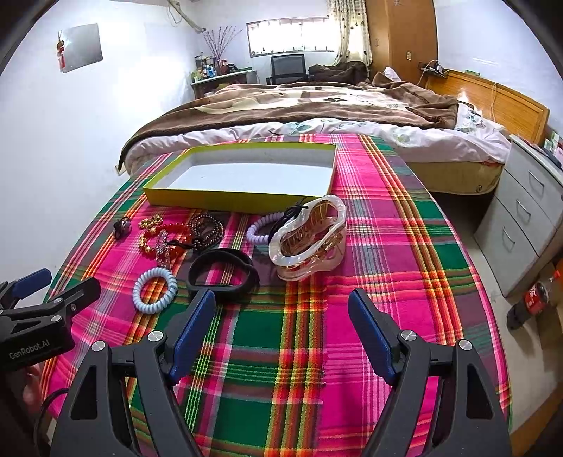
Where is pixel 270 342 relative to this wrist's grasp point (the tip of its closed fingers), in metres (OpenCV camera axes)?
(-0.008, 0.043, 0.018)

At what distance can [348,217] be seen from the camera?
0.238 meters

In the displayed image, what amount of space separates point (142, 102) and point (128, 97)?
0.609 feet

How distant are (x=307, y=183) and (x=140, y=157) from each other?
825mm

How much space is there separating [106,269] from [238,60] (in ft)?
9.996

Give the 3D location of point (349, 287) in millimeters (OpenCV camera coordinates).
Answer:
(59, 44, 174)

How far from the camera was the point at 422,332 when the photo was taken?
132 mm

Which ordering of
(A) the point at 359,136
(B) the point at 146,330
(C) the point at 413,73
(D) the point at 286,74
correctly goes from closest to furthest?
(B) the point at 146,330 < (A) the point at 359,136 < (C) the point at 413,73 < (D) the point at 286,74

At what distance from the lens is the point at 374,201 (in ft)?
0.832

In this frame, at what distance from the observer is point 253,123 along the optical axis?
73.7 centimetres

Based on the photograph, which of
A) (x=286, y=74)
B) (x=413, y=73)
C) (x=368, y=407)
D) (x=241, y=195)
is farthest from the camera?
(x=286, y=74)

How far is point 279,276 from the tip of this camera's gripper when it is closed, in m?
0.056

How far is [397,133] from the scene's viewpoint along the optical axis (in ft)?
2.056

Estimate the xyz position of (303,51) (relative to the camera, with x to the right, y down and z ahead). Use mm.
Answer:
(303, -2350, 1995)

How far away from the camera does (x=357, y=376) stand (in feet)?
0.392

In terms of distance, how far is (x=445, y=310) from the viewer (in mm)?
139

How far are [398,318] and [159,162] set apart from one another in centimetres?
55.6

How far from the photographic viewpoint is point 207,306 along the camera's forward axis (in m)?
0.100

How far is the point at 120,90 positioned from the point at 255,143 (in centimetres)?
172.0

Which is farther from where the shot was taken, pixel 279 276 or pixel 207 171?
pixel 207 171

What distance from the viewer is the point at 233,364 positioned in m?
0.136

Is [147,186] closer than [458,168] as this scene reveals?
Yes

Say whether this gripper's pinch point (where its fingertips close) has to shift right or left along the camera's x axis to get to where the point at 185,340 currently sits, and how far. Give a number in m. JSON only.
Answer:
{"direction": "left", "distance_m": 0.038}

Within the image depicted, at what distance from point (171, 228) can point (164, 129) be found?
730 millimetres

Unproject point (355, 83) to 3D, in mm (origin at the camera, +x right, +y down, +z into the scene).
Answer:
(857, -1724, 1888)

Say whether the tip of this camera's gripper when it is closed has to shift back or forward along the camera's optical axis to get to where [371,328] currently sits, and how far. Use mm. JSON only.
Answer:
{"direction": "back", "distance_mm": 47}

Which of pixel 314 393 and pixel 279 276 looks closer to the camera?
pixel 314 393
